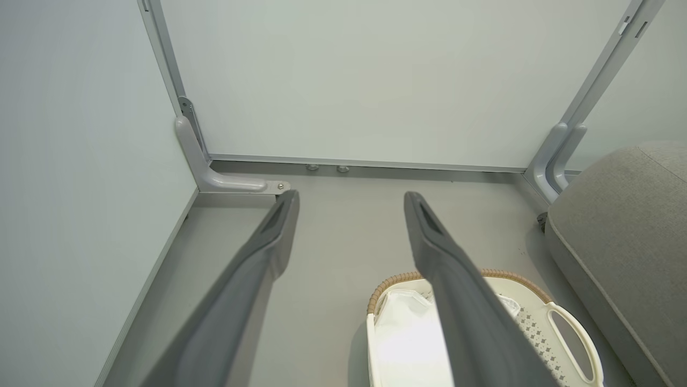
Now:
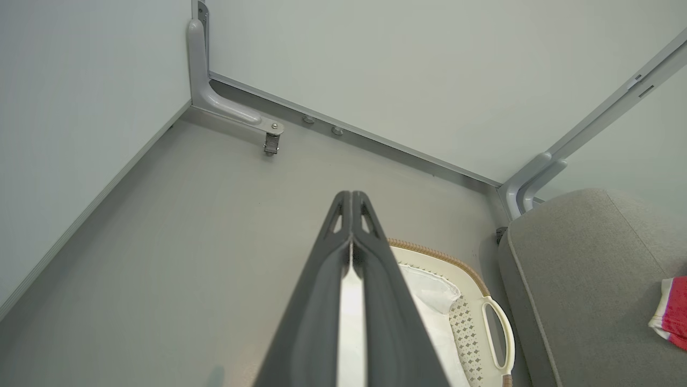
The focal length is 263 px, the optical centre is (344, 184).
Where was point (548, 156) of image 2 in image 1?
[564, 125]
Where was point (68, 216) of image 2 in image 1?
[108, 339]
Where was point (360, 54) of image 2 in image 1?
[339, 94]
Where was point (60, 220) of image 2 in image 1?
[102, 345]
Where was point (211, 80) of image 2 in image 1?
[213, 162]
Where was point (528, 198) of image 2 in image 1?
[559, 174]
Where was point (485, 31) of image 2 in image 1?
[452, 33]
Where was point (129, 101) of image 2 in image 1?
[139, 213]
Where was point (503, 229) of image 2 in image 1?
[544, 215]
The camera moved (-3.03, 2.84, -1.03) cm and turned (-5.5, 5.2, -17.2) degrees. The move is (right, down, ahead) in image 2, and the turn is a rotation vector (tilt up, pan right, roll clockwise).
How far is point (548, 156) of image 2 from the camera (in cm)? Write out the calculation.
In image 1: (564, 125)
Lens distortion: small
With the camera's turn undone = (564, 125) rotated by (5.5, -5.2, 17.2) degrees = (540, 165)
Shift in y = 165 - 156 = 9 px, too small to triangulate
Estimated depth: about 73.3 cm
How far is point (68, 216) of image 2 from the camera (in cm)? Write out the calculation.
In image 1: (108, 339)
Lens distortion: too large to triangulate
Estimated depth: about 33.2 cm
